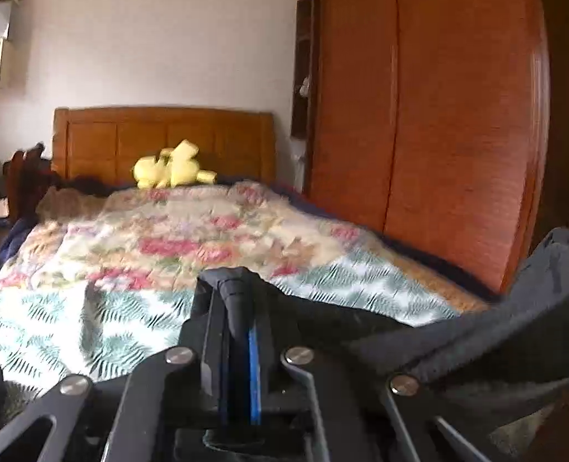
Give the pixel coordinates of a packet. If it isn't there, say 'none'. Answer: none
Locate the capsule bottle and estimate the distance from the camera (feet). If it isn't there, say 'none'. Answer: none
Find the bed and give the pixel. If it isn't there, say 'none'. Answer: (188, 252)
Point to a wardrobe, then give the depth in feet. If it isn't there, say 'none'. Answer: (426, 98), 3.9 feet
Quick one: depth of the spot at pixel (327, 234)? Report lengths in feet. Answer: About 4.3 feet.
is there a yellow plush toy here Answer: Yep.
